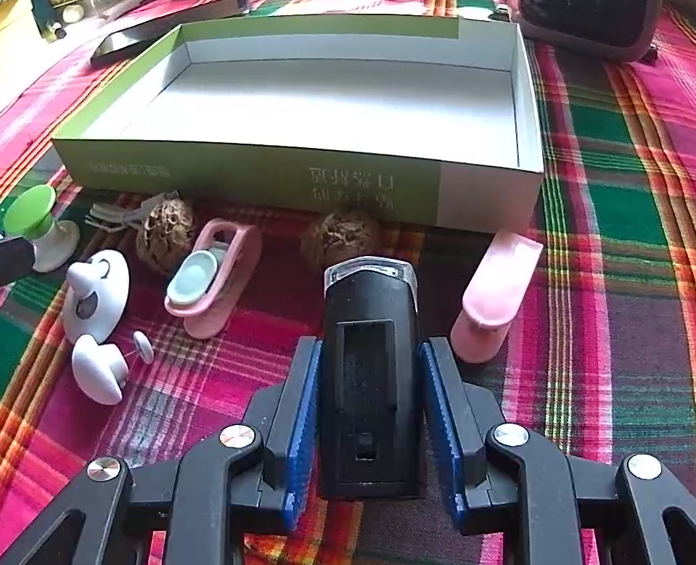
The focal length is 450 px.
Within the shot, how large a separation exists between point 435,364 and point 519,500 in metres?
0.044

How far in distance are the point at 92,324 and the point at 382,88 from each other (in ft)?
0.664

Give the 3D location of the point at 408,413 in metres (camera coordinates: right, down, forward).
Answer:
(0.014, 0.031, 0.102)

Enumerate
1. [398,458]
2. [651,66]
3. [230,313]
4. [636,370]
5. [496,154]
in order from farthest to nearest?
[651,66], [496,154], [230,313], [636,370], [398,458]

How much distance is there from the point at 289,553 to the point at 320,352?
63mm

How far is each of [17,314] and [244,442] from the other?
6.85 inches

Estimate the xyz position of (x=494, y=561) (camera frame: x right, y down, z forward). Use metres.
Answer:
(0.041, 0.083, 0.107)

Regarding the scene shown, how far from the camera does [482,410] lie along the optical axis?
0.088m

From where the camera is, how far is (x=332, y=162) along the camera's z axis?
6.45 inches

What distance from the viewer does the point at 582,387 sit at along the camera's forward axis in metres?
0.135

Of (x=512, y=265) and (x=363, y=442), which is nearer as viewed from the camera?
(x=363, y=442)

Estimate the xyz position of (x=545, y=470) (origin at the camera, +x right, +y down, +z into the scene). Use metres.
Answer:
(0.034, 0.034, 0.068)

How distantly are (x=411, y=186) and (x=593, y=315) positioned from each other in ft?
0.281

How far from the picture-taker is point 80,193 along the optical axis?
0.736ft

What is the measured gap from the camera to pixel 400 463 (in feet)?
0.317

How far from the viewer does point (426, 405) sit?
10.3cm

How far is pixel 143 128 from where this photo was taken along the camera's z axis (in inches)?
9.80

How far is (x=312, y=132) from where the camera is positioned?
228 millimetres

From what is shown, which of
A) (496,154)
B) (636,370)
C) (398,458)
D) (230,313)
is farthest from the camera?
(496,154)

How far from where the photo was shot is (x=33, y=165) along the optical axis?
0.828 feet

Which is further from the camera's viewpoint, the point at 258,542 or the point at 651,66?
the point at 651,66

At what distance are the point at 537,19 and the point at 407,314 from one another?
273 millimetres

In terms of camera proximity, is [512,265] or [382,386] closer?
[382,386]
